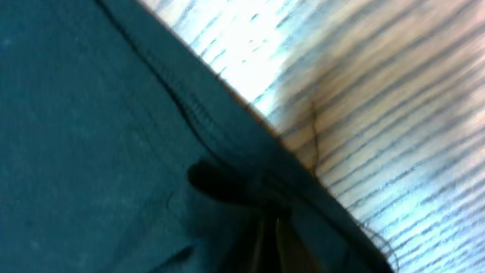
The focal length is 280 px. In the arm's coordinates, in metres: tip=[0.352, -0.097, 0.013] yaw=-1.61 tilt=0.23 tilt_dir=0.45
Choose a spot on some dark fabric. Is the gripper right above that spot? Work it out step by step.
Dark fabric: at (119, 111)
Where the gripper would land: (273, 203)
Offset right in the image ≈ -0.067 m
Offset up in the image ≈ 0.036 m
Image right, in the arm's axes = (cos(yaw), sin(yaw)) = (cos(-1.61), sin(-1.61)) = (-0.039, -0.999)
Image up, in the arm's axes = (-sin(yaw), cos(yaw)) = (0.999, -0.039)
Move = offset right · image right + offset up · image up = -0.067 · (-0.039, -0.999) + 0.036 · (0.999, -0.039) = (0.039, 0.066) m
New position = tip + move = (0.352, -0.097) + (0.039, 0.066) = (0.391, -0.031) m
Length of the move = √(0.039² + 0.066²) = 0.077 m
Lined up (within 0.02 m)? 0.077 ≥ 0.02, so no
